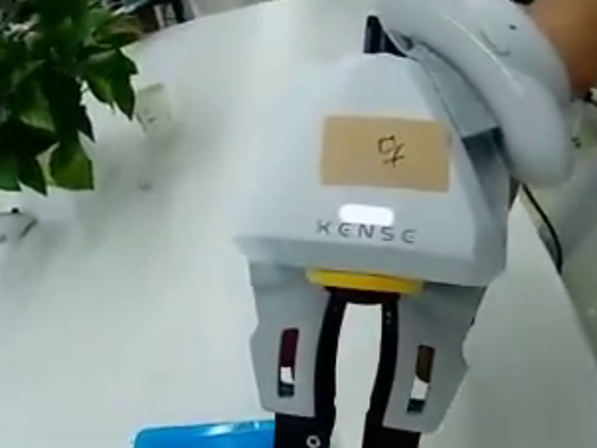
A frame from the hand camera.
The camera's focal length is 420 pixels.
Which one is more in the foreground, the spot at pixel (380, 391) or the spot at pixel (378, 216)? The spot at pixel (378, 216) is nearer.
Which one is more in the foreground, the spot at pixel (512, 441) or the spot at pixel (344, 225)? The spot at pixel (344, 225) is nearer.
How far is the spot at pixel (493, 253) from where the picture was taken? Roughly 8.6 centimeters.
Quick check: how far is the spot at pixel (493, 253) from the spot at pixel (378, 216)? Roughly 2.9 centimeters in a straight line.
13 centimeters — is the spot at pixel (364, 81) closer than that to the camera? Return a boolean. true
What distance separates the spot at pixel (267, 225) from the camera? 8.4 centimeters.
